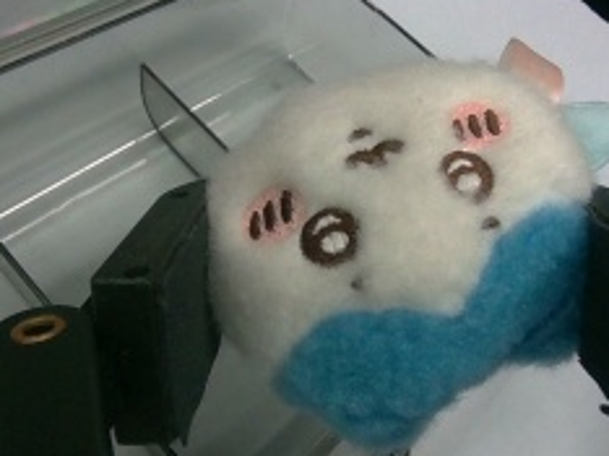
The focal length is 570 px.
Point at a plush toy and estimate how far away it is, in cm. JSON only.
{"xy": [409, 259], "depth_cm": 6.6}
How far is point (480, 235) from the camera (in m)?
0.07
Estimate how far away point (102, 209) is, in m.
0.16
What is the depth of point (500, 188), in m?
0.07
